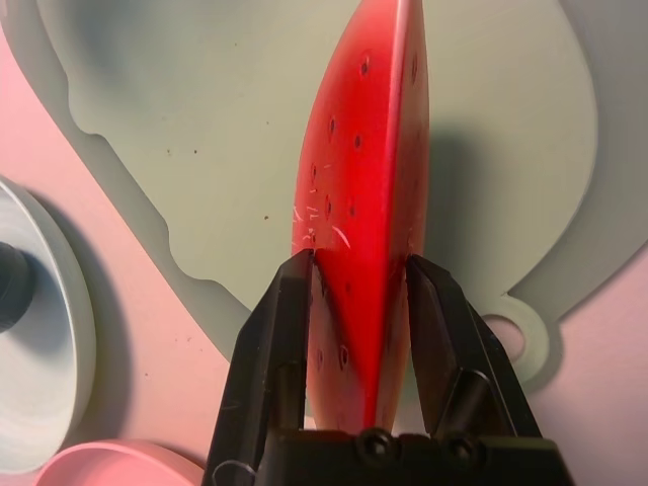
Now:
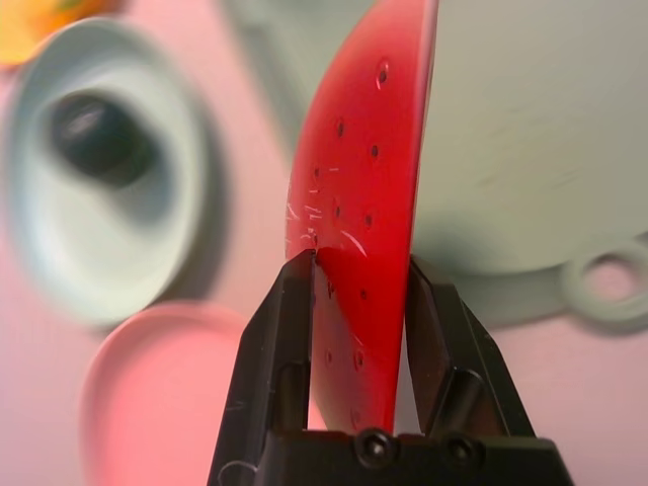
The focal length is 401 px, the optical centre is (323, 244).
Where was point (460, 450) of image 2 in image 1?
on the gripper
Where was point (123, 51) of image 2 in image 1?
out of view
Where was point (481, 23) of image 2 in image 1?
[298, 90]
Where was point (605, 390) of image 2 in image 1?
hidden
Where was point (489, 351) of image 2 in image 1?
on the gripper
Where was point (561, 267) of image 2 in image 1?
hidden
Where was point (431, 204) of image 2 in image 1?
hidden
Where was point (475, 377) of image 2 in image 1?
on the gripper
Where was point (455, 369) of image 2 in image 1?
on the gripper
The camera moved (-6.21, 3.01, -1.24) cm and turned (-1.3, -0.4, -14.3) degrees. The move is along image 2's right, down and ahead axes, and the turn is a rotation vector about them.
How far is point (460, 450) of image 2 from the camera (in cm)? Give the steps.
In image 1: it moves with the camera, so can't triangulate
Estimated depth ~ 5.9 cm
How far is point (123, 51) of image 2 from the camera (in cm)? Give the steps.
In image 1: out of view, so can't triangulate
Estimated depth ~ 25.8 cm
